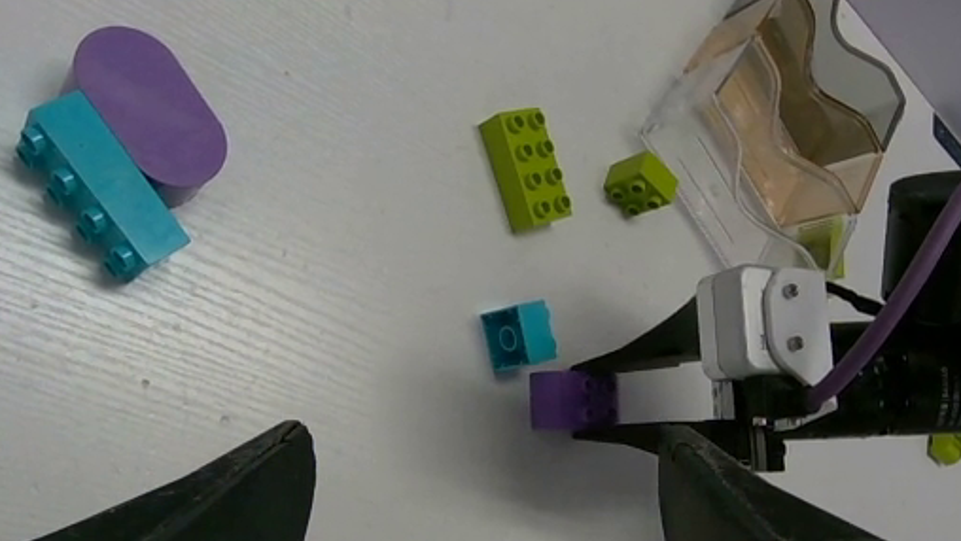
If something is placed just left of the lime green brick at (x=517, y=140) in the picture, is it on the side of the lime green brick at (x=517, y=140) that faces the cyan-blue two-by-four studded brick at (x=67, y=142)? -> Yes.
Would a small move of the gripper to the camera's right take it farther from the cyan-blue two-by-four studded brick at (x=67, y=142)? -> Yes.
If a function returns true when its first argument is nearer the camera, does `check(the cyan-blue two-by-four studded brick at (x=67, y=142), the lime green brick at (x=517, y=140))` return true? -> Yes.
